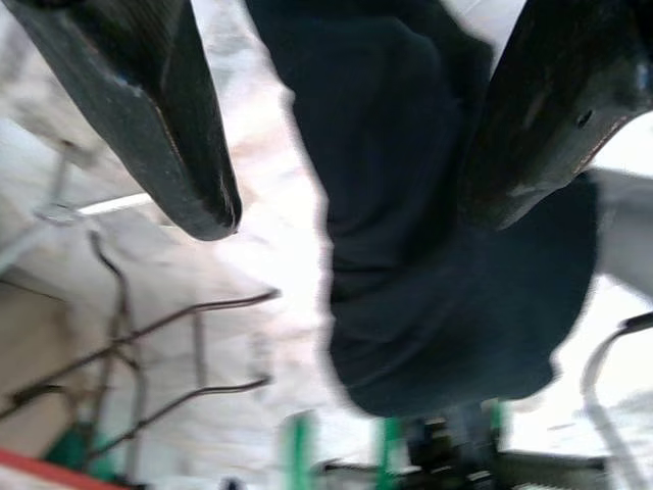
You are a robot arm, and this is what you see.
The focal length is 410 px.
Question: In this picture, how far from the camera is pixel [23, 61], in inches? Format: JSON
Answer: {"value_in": 38.9}

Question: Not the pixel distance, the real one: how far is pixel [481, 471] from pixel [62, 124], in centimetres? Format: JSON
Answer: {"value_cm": 122.2}

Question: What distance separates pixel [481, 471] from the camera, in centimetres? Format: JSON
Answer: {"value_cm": 18.8}

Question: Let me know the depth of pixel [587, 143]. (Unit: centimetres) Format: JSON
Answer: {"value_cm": 6.4}

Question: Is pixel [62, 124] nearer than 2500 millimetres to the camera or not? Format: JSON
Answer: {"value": true}

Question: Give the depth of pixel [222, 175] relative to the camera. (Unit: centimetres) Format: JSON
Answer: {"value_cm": 8.5}

